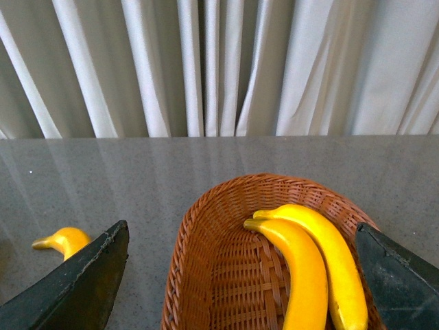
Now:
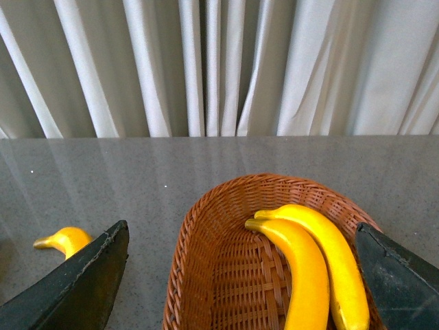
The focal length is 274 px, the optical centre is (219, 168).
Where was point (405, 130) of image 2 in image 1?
[404, 130]
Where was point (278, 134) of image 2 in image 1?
[277, 134]
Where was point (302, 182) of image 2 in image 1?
[301, 182]
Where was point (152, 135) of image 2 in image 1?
[151, 135]
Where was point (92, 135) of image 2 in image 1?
[91, 135]
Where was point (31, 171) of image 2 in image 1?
[30, 171]
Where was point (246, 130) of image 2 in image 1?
[245, 130]
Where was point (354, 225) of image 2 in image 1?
[353, 225]
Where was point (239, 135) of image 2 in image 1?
[238, 135]
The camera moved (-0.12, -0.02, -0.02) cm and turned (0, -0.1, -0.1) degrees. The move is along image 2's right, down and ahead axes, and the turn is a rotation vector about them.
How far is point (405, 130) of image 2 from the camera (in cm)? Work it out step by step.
Same point in image 1: (404, 130)
Lens distortion: small
Without the rotation = (404, 130) rotated by (0, 0.1, 0.1) degrees = (405, 130)
Parallax in x = 405 - 405 = 0 px, too small to triangulate
Depth by eye ≈ 65.8 cm
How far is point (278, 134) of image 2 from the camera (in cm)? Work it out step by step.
Same point in image 1: (277, 134)
Lens distortion: small
Without the rotation = (277, 134) rotated by (0, 0.1, 0.1) degrees = (278, 134)
Parallax in x = 278 - 278 = 0 px, too small to triangulate
Depth by eye ≈ 67.7 cm
